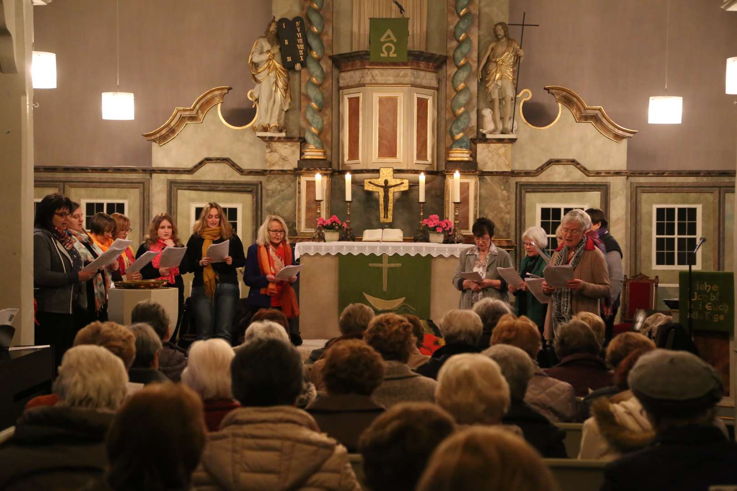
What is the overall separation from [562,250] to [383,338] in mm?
2996

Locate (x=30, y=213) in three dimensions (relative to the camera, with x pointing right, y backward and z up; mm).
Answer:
(-2229, -5633, 211)

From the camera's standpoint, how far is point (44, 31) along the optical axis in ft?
46.5

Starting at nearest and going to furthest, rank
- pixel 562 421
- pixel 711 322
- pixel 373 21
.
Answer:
1. pixel 562 421
2. pixel 711 322
3. pixel 373 21

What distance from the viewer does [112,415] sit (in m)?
2.64

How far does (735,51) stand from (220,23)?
27.9ft

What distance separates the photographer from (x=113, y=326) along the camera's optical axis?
3.63m

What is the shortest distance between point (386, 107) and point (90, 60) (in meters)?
5.27

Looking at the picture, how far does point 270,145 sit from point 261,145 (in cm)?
33

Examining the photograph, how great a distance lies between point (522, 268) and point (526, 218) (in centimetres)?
536

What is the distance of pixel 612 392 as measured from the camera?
3727 mm

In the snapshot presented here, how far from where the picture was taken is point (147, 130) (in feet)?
46.3

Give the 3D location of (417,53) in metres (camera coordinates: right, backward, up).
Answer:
(0.72, -12.43, 2.79)

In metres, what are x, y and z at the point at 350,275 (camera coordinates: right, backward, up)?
(-0.22, -10.62, -0.37)

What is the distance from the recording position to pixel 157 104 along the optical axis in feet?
46.3

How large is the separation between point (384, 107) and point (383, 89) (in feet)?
0.85

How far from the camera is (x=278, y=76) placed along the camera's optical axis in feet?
41.8

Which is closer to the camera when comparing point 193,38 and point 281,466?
point 281,466

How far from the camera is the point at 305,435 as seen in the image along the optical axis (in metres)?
2.44

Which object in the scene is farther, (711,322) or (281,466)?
(711,322)

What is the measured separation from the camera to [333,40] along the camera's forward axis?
13.1 meters

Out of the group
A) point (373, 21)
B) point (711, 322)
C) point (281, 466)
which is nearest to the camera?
point (281, 466)

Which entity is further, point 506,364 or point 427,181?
point 427,181
